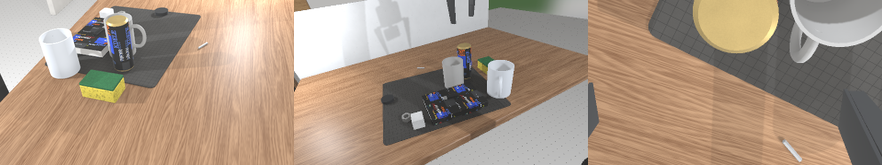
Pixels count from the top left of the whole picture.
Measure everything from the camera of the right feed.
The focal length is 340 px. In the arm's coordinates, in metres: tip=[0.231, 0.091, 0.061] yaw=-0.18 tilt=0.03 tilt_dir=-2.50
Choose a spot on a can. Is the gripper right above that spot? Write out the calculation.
Can: at (737, 0)
Going straight down, the gripper lands at: (734, 19)
Error right in the image ≈ 0.001 m
Error up in the image ≈ 0.012 m
Image right, in the arm's axes = (cos(yaw), sin(yaw)) = (cos(-0.18), sin(-0.18)) = (0.984, -0.179)
Image up, in the arm's axes = (-sin(yaw), cos(yaw)) = (0.179, 0.984)
Move = error right * image right + error up * image up = 0.001 * (0.984, -0.179) + 0.012 * (0.179, 0.984) = (0.003, 0.012) m
Target = tip + move = (0.231, 0.091) + (0.003, 0.012) = (0.234, 0.103) m
Length of the move = sqrt(0.003^2 + 0.012^2) = 0.012 m
Lined up (within 0.02 m)? 0.012 < 0.02, so yes
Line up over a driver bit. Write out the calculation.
Driver bit: at (791, 150)
Going straight down, the gripper lands at: (734, 19)
Error right in the image ≈ 0.060 m
Error up in the image ≈ -0.215 m
Image right, in the arm's axes = (cos(yaw), sin(yaw)) = (cos(-0.18), sin(-0.18)) = (0.984, -0.179)
Image up, in the arm's axes = (-sin(yaw), cos(yaw)) = (0.179, 0.984)
Move = error right * image right + error up * image up = 0.060 * (0.984, -0.179) + (-0.215) * (0.179, 0.984) = (0.021, -0.222) m
Target = tip + move = (0.231, 0.091) + (0.021, -0.222) = (0.252, -0.131) m
Length of the move = sqrt(0.021^2 + (-0.222)^2) = 0.223 m
Already lined up (within 0.02 m)? 0.223 >= 0.02, so no
